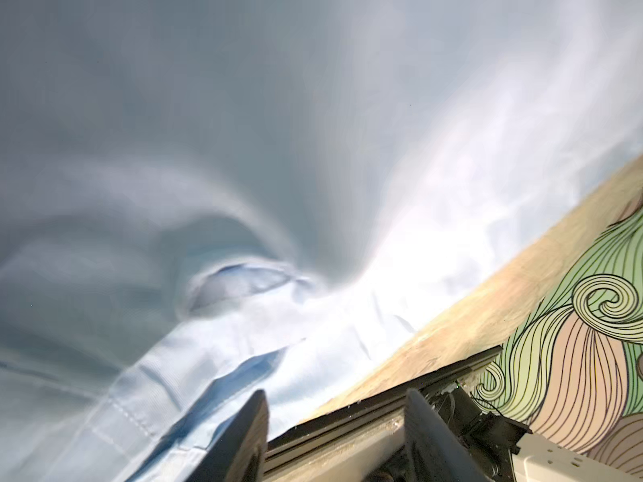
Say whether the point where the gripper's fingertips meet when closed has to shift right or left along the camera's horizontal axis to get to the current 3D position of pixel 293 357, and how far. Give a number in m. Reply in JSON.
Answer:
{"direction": "left", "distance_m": 0.020}

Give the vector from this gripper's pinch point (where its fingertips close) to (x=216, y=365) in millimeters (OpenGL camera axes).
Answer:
(-51, 1, -30)

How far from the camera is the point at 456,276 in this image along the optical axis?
171 mm

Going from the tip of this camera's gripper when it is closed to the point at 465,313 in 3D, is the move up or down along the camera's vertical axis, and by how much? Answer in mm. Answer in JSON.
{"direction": "down", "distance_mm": 33}

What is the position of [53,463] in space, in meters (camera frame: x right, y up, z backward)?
(-0.092, -0.072, -0.096)

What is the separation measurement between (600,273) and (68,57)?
864 mm

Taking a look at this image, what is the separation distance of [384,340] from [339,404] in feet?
0.395

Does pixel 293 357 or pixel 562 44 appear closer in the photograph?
pixel 562 44

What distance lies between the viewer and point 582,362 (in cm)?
58.0

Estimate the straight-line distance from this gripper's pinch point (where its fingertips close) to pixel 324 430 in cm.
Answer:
22.1

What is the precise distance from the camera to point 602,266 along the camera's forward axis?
573 mm

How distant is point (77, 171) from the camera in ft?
0.234

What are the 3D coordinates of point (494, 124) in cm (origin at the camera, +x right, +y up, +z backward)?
(6.1, 3.8, -9.3)

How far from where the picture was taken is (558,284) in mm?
624

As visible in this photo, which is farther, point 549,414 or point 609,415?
point 549,414

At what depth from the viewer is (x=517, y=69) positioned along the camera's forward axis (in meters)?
0.083

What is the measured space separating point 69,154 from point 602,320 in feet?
2.852

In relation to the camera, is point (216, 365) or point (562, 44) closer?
point (562, 44)

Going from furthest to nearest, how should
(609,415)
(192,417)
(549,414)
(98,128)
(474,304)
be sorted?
1. (549,414)
2. (609,415)
3. (474,304)
4. (192,417)
5. (98,128)

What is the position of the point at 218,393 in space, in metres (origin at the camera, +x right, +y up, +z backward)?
(-0.049, -0.069, -0.131)

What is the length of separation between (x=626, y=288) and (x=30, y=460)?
0.878 m

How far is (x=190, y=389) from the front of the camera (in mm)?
117

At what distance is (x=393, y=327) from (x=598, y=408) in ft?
2.436

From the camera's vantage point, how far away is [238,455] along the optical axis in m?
0.066

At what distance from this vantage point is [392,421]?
1.359 feet

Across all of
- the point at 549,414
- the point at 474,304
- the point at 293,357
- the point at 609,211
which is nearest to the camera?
the point at 293,357

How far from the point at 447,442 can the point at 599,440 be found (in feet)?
2.719
